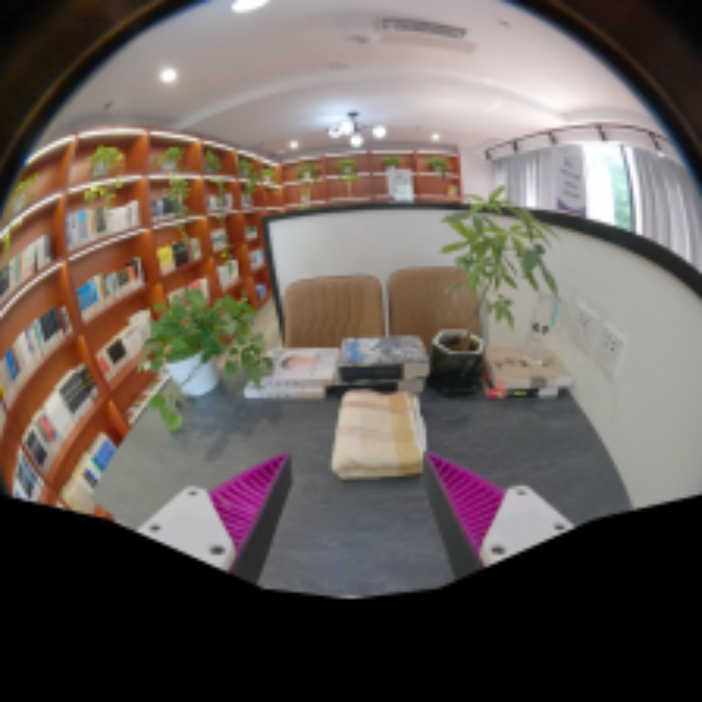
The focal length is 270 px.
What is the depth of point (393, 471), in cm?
43.4
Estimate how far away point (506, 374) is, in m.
0.584
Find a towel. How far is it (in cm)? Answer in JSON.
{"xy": [377, 434], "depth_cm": 48.4}
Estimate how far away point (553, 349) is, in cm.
64.1
